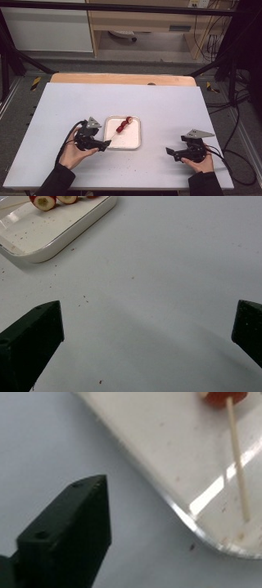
Check whether the distance from the camera to the surface at (183, 427) is below 30 cm.
yep
Check whether the distance from the camera to the surface at (238, 570) is below 7.3 cm.
nope
Check whether the distance from the camera to the surface at (226, 493) is below 9.7 cm.
nope
Check whether the distance from the camera to the surface at (173, 477) is below 7 cm.
nope
Check whether the distance from the camera to the surface at (166, 541) is below 7 cm.
nope
Check whether the distance from the camera to the surface at (118, 495) is below 8 cm.
nope
does the surface at (80, 528) sit further than 11 cm away from the lens
nope
How much is the distance from the surface at (173, 477) to the surface at (80, 528)?
Straight-line distance, the surface at (173, 477) to the surface at (80, 528): 8.5 cm.
